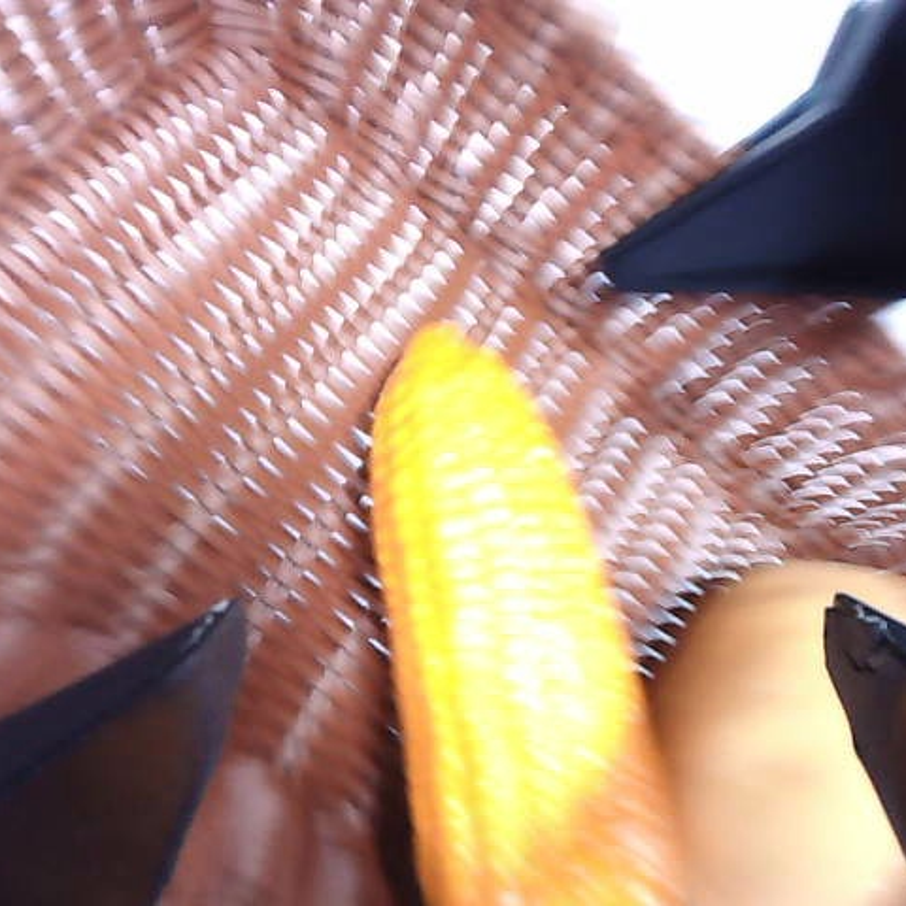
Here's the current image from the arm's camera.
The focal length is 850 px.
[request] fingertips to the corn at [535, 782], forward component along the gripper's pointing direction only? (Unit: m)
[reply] 0.024 metres.
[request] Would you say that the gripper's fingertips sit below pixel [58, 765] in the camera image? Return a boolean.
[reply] False.
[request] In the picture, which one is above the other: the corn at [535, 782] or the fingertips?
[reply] The fingertips.
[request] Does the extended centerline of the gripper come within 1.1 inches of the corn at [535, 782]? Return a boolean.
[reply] False
